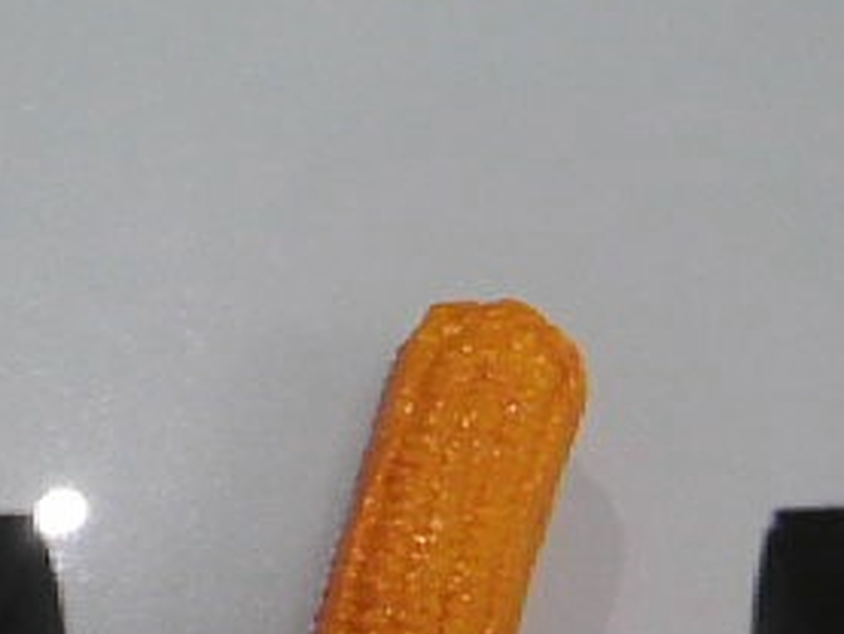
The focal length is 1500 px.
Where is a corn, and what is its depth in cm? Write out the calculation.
Location: (485, 391)
Endpoints: (333, 575), (515, 627)
Size in the image = √((515 - 333)² + (627 - 575)²) = 189 px
True size ≈ 3.9 cm
Distance = focal length · true size / size in the image = 1500 · 3.9 / 189 = 31.0 cm
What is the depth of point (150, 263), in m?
0.413
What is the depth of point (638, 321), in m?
0.403
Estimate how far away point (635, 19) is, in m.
0.484
